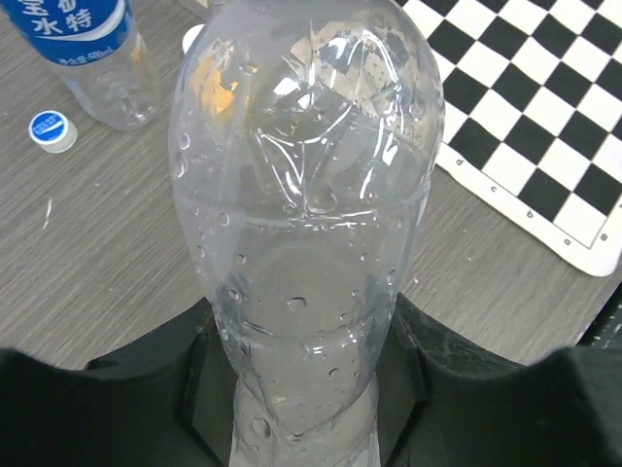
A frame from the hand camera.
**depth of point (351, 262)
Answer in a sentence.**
In this image, the depth of point (351, 262) is roughly 7.5 cm.

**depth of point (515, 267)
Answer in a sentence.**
In this image, the depth of point (515, 267) is roughly 34.4 cm.

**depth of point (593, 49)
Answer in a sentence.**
In this image, the depth of point (593, 49) is roughly 40.2 cm.

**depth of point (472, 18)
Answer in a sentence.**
In this image, the depth of point (472, 18) is roughly 39.9 cm.

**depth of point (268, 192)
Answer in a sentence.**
In this image, the depth of point (268, 192) is roughly 6.9 cm.

